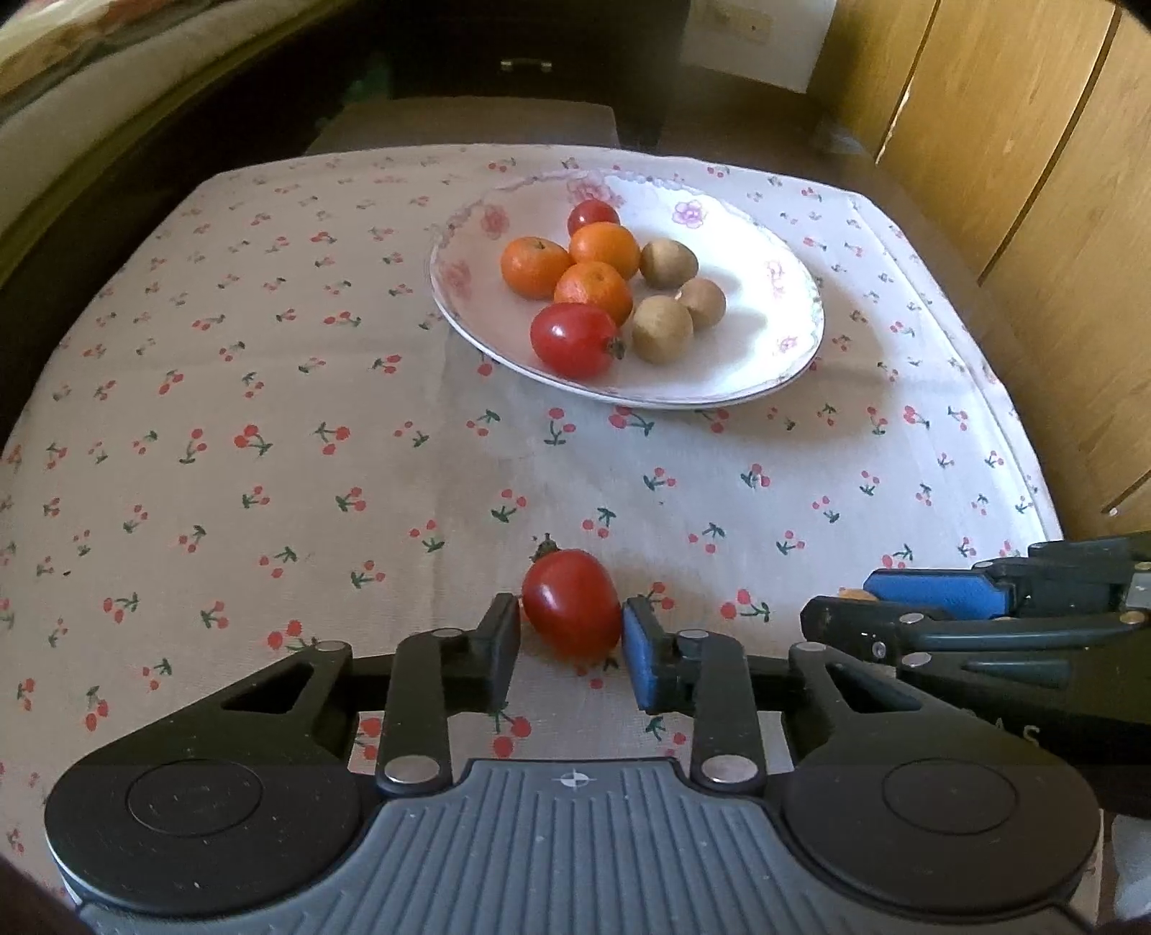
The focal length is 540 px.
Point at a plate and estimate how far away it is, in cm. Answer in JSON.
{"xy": [792, 346], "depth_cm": 21.9}
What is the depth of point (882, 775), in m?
0.05
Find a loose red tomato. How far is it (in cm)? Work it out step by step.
Position in the image: (570, 612)
Edge pixels: (538, 558), (611, 656)
Size in the image = sqrt((611 - 538)^2 + (656 - 558)^2) = 122 px
Actual size: about 3.6 cm
Distance from the camera = focal length * actual size / size in the image = 540 * 3.6 / 122 = 15.9 cm
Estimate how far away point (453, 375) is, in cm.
22.4
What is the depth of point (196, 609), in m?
0.16
